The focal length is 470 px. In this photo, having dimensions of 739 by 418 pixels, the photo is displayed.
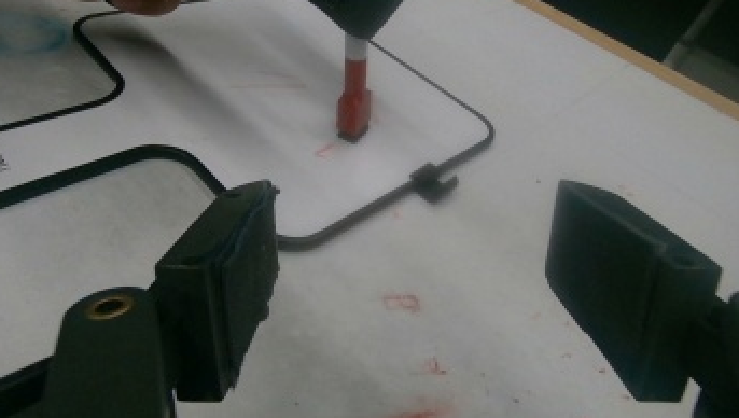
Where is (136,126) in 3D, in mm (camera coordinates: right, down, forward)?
(-106, -38, 213)

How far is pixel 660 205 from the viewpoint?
0.262 metres

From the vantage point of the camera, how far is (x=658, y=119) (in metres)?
0.336

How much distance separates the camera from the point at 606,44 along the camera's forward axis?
444 millimetres

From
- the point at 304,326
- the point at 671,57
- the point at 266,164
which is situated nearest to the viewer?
the point at 304,326

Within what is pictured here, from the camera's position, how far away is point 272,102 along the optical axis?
0.807 feet

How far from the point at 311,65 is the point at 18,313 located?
0.192 m

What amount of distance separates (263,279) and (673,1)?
5.675ft

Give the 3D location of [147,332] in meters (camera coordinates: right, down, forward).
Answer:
(-0.029, 0.016, 0.061)

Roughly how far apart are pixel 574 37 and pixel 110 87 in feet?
1.226

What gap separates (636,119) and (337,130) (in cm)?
22.8

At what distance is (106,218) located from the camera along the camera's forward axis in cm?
17.9

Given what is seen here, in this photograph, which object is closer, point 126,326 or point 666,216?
point 126,326

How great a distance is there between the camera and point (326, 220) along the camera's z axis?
197 mm

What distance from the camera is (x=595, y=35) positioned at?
44.3cm

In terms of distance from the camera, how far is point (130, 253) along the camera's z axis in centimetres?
17.1

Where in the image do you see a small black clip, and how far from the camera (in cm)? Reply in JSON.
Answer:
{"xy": [434, 182], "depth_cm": 22.7}

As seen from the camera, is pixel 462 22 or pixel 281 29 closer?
pixel 281 29
